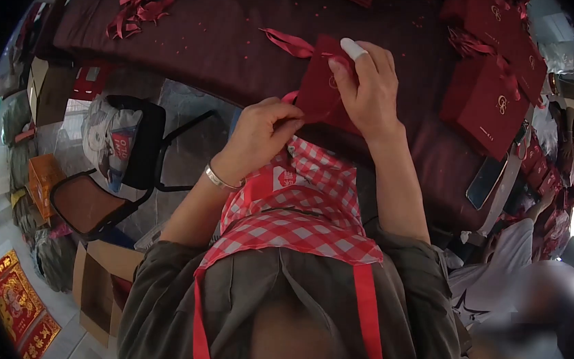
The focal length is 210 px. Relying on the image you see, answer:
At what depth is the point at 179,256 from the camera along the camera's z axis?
241mm

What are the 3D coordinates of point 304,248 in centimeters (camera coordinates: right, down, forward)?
(1.6, 6.6, 19.3)

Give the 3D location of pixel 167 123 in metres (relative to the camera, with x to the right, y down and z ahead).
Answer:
(-0.754, -0.357, 1.135)

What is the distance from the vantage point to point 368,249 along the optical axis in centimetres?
21.2

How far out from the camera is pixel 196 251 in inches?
10.25

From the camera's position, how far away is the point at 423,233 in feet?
0.891

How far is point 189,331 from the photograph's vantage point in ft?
0.454

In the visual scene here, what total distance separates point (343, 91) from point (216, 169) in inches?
7.35

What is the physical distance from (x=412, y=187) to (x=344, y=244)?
13.8 cm

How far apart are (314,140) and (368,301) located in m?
0.314

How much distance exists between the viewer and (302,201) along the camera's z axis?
1.312 ft

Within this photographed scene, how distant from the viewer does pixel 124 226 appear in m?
1.367

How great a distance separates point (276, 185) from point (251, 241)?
0.262 m

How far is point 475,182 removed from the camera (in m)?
0.311

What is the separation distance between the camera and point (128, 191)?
4.063 ft

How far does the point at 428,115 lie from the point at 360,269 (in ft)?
0.974

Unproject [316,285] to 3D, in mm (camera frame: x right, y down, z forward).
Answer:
(28, 102, 183)
